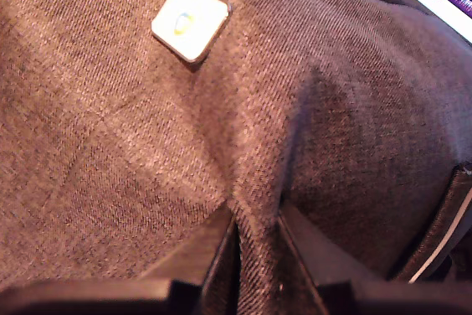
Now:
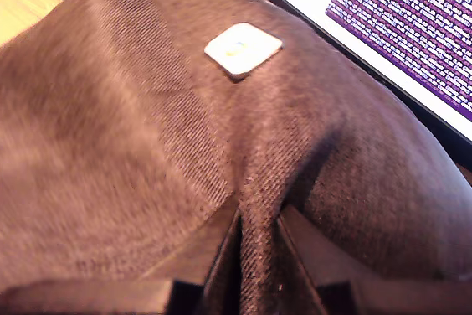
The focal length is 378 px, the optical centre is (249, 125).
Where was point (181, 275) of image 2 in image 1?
on the gripper
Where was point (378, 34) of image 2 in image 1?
out of view
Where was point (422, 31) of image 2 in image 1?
out of view
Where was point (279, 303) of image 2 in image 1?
on the gripper
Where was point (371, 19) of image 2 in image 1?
out of view
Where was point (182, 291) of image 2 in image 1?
on the gripper
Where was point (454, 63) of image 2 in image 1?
out of view
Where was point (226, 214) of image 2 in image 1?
on the gripper
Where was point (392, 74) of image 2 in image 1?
[438, 8]
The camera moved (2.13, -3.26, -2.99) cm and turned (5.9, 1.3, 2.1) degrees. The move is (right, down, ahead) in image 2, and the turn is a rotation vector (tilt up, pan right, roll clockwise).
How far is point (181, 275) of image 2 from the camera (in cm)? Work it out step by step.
Same point in image 1: it moves with the camera, so can't triangulate
Estimated depth ~ 8.0 cm
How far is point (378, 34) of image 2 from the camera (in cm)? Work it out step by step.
Same point in image 1: out of view, so can't triangulate
Estimated depth ~ 48.1 cm
